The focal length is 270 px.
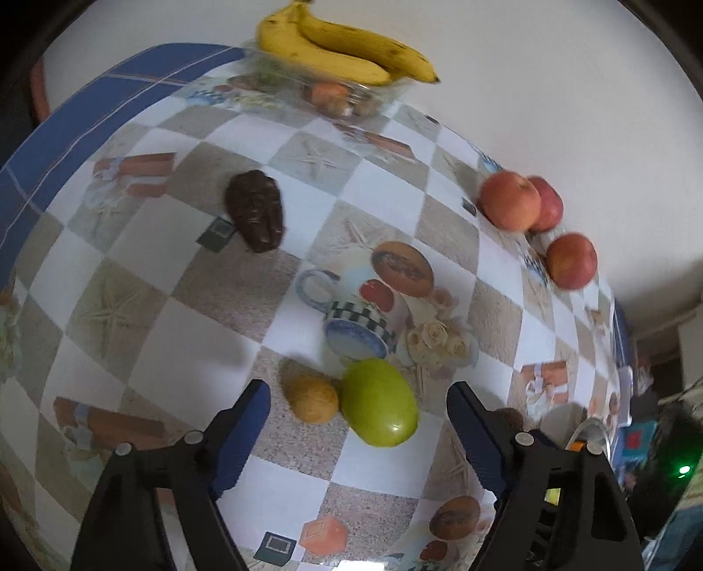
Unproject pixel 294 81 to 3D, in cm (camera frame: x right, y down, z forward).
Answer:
(-6.6, -24.3, 20.7)

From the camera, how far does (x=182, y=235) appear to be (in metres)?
0.150

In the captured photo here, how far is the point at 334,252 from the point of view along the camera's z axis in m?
0.184

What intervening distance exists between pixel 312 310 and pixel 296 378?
0.047 meters

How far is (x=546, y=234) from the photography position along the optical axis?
33.4 centimetres

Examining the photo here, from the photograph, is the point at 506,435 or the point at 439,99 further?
the point at 439,99

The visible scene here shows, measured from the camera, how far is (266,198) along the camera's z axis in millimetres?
150

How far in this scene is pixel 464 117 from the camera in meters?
0.297

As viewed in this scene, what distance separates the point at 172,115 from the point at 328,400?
0.979 feet

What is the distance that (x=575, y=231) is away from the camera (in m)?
0.365

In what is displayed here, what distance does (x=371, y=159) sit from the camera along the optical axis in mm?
229

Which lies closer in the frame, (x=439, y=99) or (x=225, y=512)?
(x=225, y=512)

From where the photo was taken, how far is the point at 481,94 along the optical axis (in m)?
0.255

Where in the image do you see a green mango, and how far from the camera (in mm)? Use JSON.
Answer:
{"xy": [379, 402], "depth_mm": 129}

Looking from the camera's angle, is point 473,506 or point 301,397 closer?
point 301,397

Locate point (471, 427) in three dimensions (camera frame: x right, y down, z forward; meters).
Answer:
(0.043, 0.044, 0.087)

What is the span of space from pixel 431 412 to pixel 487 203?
22.3 cm

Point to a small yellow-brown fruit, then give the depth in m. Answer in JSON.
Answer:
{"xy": [311, 398], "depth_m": 0.132}

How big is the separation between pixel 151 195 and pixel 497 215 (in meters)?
0.325
